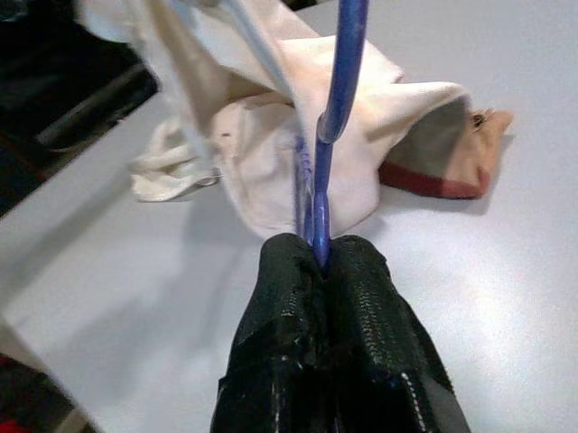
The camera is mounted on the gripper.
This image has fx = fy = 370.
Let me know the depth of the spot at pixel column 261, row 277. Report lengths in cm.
7.5 cm
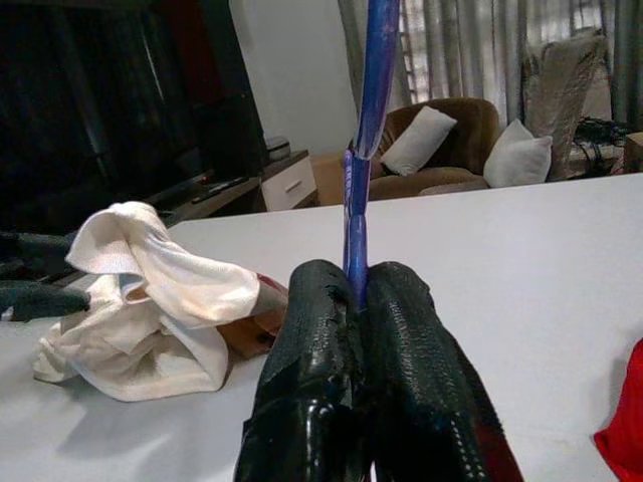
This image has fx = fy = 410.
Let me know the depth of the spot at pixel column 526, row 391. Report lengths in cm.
28.0 cm
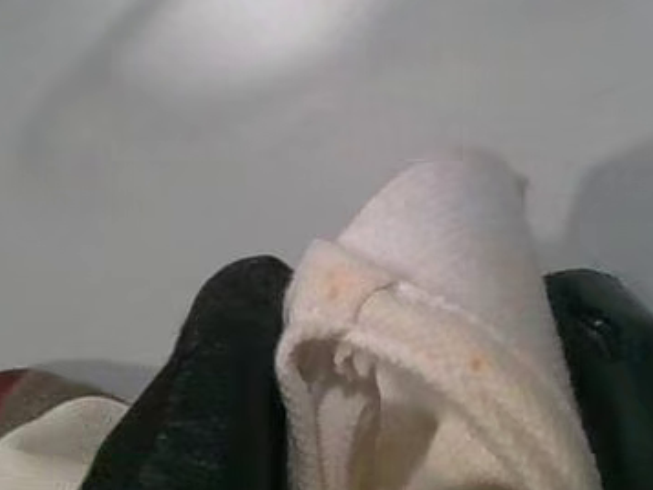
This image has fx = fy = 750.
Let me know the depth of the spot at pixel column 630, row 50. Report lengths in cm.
12.1 cm
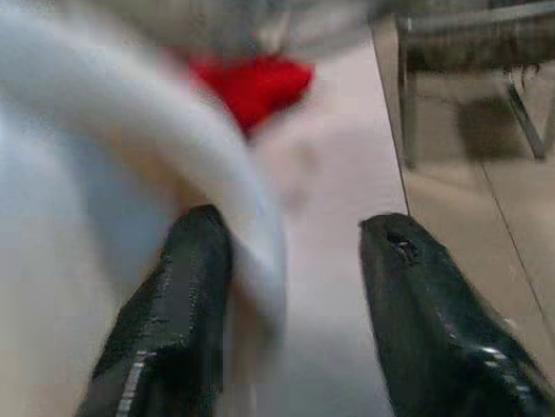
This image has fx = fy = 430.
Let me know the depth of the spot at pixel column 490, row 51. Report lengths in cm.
96.0 cm
